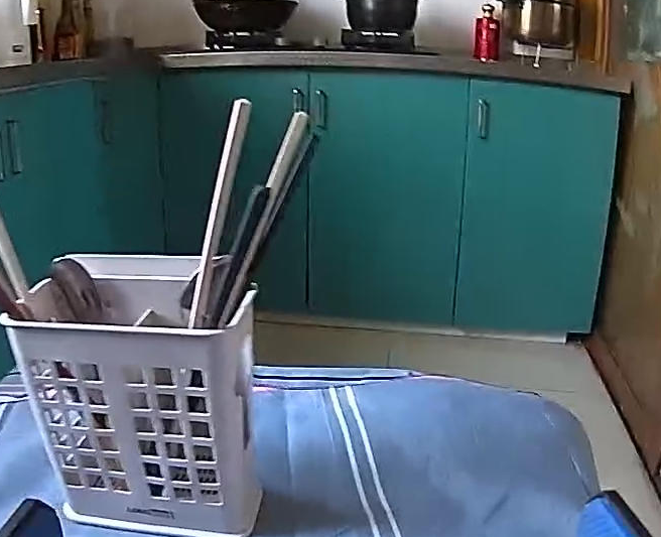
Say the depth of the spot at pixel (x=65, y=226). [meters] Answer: About 1.203m from the camera.
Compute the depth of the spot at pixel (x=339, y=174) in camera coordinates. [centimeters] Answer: About 165.6cm.
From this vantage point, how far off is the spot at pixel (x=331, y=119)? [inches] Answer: Close to 63.3in.
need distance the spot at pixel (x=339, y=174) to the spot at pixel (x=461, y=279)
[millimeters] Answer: It comes to 448mm.
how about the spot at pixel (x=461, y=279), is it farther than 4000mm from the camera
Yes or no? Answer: no
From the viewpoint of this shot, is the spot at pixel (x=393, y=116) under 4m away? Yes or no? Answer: yes
